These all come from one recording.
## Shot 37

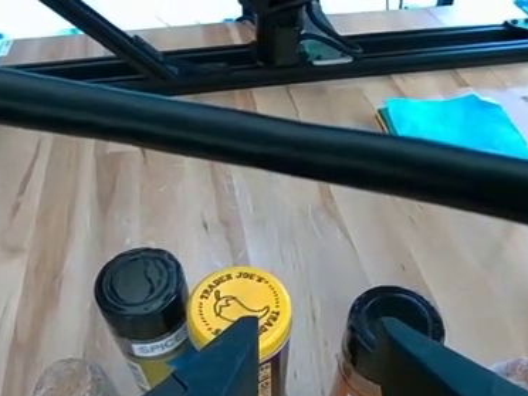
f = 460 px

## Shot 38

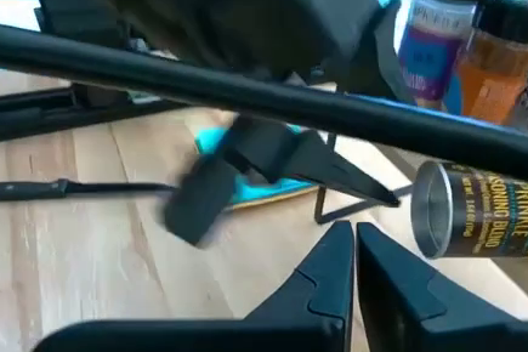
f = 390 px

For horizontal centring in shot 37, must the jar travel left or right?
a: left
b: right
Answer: b
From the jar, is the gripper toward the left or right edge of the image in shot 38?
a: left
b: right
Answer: a
